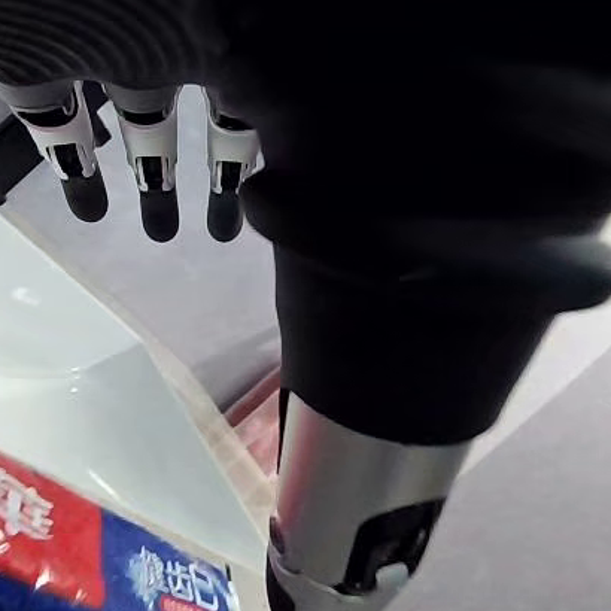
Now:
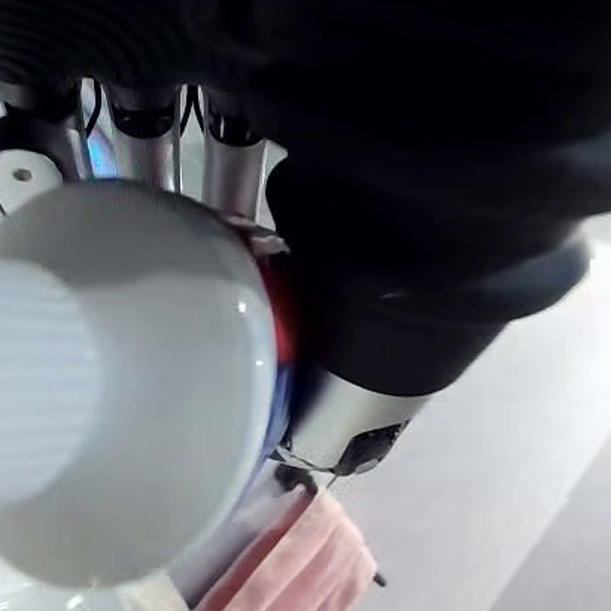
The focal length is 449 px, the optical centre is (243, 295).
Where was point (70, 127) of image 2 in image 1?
on the gripper
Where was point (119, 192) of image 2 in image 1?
moved
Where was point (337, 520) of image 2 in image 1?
hidden
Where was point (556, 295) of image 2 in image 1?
on the gripper
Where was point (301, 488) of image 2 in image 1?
hidden
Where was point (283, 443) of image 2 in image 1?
on the gripper
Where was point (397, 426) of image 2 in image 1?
on the gripper
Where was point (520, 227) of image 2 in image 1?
on the gripper
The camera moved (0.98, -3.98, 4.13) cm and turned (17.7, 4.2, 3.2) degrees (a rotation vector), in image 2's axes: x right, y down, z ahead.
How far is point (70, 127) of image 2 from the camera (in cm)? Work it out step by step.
Match in image 1: it moves with the camera, so can't triangulate
Depth ≈ 9.8 cm
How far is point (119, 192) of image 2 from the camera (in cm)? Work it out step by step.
Match in image 1: it moved, so can't triangulate
Depth ≈ 6.7 cm
